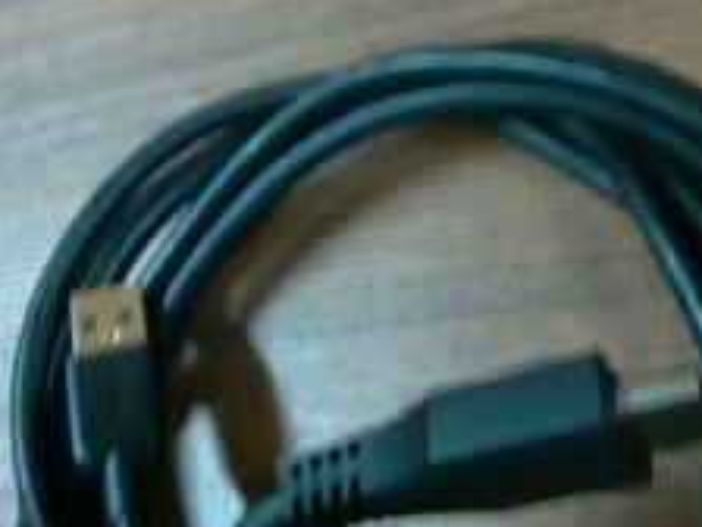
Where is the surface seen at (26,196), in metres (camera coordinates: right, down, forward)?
(-0.068, -0.015, 0.226)

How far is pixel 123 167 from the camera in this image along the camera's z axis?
198 mm

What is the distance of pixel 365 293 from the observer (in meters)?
0.183

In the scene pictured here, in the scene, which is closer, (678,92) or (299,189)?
(678,92)

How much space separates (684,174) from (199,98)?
105mm

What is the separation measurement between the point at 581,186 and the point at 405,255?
33 millimetres

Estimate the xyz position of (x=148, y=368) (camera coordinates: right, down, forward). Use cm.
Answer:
(-3.3, 1.7, 17.8)

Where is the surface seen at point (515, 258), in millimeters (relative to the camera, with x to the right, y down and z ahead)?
(28, -1, 171)

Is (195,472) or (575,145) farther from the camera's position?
(195,472)

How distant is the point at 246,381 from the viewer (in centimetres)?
18.9

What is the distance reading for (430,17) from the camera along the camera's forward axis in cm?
19.2

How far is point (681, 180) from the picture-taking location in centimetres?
14.8

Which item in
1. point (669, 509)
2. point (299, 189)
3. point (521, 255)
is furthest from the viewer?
point (299, 189)

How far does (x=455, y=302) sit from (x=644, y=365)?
3.4cm

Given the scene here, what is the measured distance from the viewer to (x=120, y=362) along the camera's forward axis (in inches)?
6.95

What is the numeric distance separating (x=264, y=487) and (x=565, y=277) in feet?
0.205

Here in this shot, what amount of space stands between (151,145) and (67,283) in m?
0.029

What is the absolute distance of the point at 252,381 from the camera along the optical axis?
0.188m

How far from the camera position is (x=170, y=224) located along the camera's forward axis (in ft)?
0.653

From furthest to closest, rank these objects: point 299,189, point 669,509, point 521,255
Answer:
point 299,189, point 521,255, point 669,509

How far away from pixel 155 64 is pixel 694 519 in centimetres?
14.1

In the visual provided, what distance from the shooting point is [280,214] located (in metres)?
0.195
